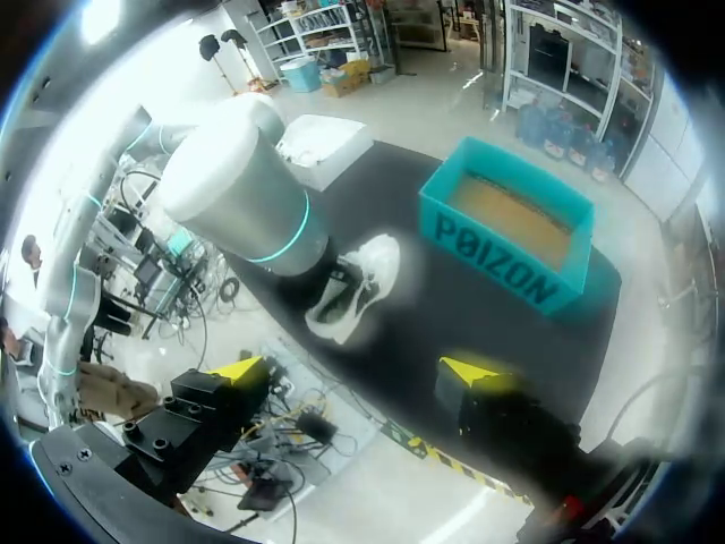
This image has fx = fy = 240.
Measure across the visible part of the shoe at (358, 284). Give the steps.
Actual size ≈ 27.7 cm
Edge pixels: (327, 339), (387, 234)
Size in the image = √((387 - 327)² + (339 - 234)²) = 121 px
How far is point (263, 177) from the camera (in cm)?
14.8
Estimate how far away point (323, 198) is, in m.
0.737
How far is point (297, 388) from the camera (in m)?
1.133
